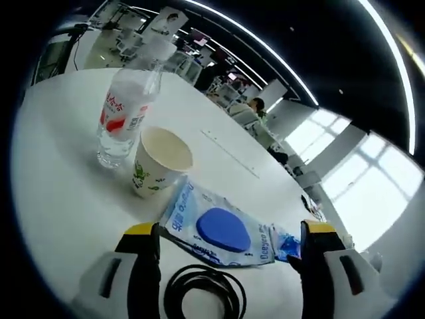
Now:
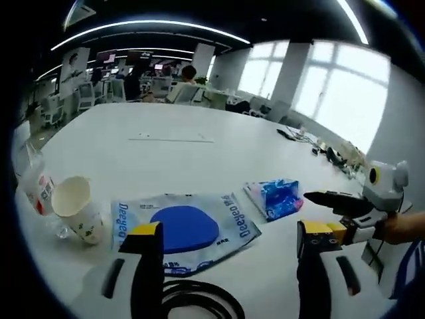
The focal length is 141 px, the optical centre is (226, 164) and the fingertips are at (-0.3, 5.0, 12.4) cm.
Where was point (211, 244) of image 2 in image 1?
[241, 252]
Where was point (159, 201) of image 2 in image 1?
[217, 200]
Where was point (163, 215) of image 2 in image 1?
[216, 213]
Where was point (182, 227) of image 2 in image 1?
[228, 229]
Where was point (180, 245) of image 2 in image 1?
[221, 242]
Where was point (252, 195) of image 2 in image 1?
[273, 235]
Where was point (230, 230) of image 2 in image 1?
[255, 250]
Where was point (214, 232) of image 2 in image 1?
[246, 245]
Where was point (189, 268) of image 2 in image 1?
[221, 262]
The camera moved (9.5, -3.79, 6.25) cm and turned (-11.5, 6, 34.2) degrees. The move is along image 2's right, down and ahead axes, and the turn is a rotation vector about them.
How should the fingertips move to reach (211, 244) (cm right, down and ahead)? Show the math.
In image 1: (241, 252)
Lens distortion: too large to triangulate
Estimated depth ≈ 18.0 cm
Right of the camera ≈ -2.2 cm
Down from the camera ≈ 11.7 cm
From the fingertips = (right, down, depth) - fingertips = (-2.2, 11.7, 18.0) - (-0.3, 5.0, 12.4) = (-1.9, 6.7, 5.6) cm
Between the fingers? no
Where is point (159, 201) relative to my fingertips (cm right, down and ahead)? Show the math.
In image 1: (217, 200)
Lens distortion: too large to triangulate
Estimated depth ≈ 21.0 cm
Right of the camera ≈ -11.1 cm
Down from the camera ≈ 6.2 cm
From the fingertips = (right, down, depth) - fingertips = (-11.1, 6.2, 21.0) - (-0.3, 5.0, 12.4) = (-10.8, 1.2, 8.6) cm
Between the fingers? no
